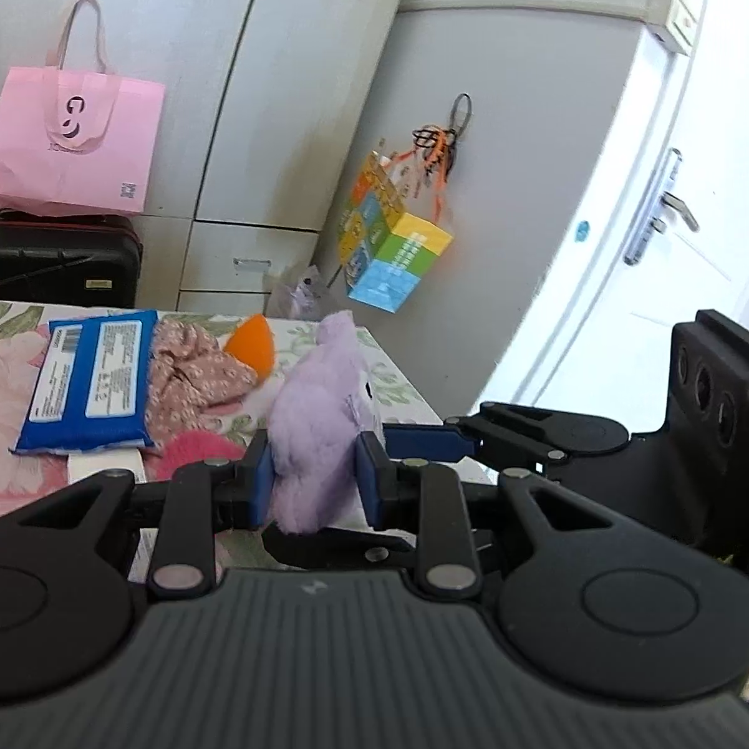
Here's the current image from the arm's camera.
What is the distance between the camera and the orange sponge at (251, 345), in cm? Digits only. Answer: 33.4
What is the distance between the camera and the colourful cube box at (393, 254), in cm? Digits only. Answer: 77.9
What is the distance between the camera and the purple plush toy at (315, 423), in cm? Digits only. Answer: 13.9
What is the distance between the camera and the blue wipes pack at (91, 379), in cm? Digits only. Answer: 26.4
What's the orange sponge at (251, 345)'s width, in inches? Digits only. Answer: 1.5
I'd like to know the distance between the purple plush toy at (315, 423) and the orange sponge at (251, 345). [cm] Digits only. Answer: 20.1
